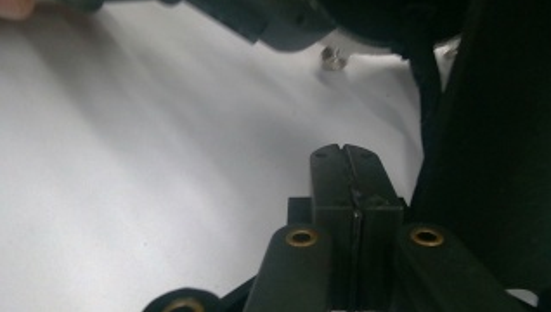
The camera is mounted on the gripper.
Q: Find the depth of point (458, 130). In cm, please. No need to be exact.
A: 10
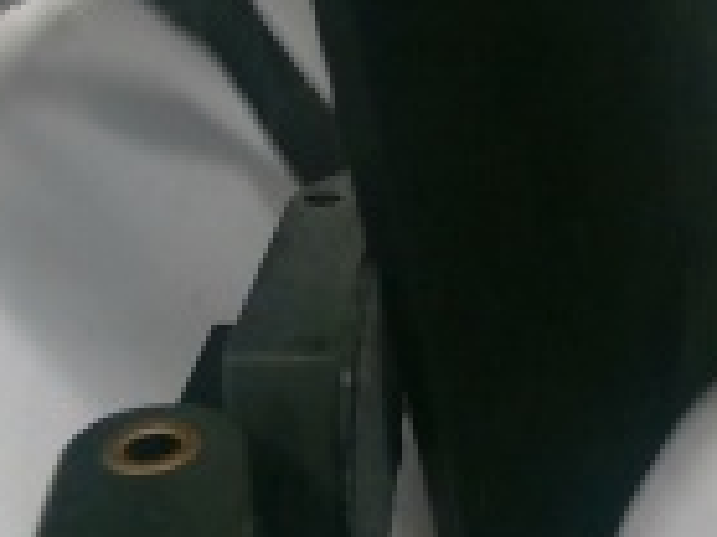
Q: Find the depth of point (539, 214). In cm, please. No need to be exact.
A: 9
